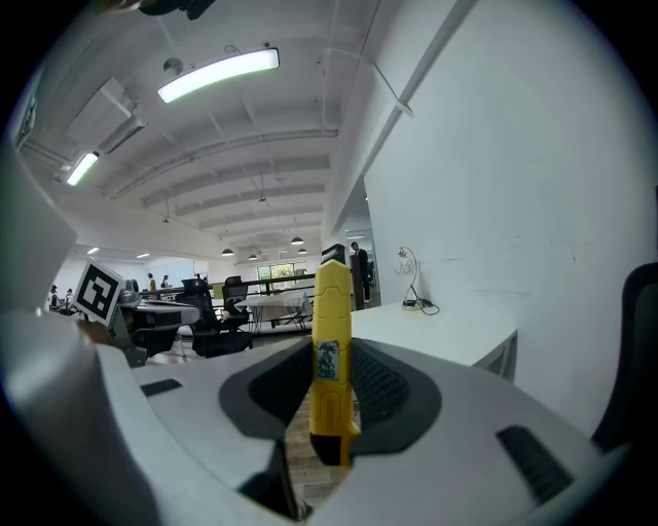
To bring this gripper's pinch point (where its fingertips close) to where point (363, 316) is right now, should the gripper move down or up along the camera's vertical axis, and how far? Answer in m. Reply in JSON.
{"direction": "down", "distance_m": 0.300}

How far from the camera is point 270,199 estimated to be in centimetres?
503.3

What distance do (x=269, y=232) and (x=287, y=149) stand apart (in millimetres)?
3729

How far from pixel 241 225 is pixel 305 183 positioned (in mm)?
3272

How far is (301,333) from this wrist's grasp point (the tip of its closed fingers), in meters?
2.885

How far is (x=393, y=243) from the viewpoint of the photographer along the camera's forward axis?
4.350ft

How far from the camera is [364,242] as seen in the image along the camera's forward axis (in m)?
5.877

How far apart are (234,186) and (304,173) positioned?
2158 mm

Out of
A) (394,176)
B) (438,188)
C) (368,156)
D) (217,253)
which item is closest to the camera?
(438,188)

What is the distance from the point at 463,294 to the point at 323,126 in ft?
9.630

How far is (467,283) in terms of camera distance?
2.055ft

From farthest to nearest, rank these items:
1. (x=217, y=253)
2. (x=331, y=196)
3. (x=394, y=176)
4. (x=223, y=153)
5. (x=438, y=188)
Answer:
(x=217, y=253) → (x=331, y=196) → (x=223, y=153) → (x=394, y=176) → (x=438, y=188)

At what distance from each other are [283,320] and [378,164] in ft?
9.315

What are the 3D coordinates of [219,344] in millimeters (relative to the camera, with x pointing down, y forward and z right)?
(875, 1325, -1189)

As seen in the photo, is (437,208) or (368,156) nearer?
(437,208)

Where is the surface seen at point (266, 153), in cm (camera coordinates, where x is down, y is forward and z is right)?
(-239.5, 286.8, -142.7)

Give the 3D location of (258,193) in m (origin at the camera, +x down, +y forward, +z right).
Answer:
(-2.276, 4.633, -2.420)

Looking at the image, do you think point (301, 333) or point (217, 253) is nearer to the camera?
point (301, 333)

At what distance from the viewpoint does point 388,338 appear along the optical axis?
0.630m

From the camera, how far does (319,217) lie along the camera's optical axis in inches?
236.63

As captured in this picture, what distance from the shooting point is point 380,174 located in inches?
53.09

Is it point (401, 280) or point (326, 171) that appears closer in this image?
point (401, 280)

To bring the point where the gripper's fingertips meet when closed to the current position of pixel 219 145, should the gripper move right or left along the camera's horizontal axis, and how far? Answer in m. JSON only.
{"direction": "left", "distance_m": 1.988}

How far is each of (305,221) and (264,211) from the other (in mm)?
1677

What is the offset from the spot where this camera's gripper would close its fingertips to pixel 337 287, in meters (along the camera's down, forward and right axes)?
(-0.034, 0.011, 0.012)

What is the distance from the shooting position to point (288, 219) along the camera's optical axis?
5.822m

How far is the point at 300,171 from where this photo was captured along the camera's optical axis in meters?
3.527
